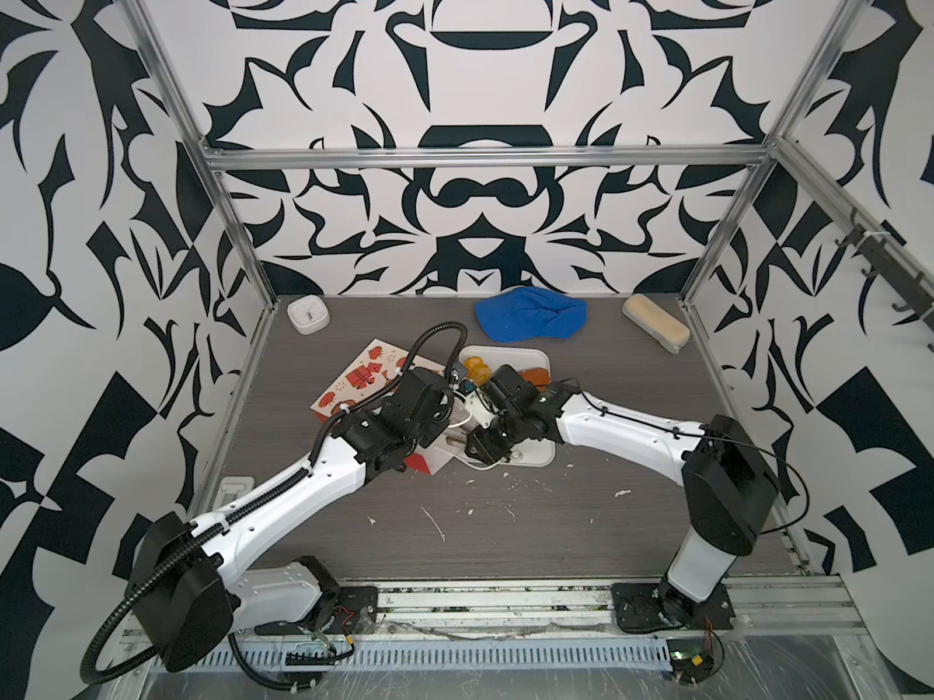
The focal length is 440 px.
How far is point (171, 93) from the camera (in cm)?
83.5
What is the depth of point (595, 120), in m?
0.909
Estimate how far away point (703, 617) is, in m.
0.688
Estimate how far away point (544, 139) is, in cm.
94.5
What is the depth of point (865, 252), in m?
0.700
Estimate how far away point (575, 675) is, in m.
0.693
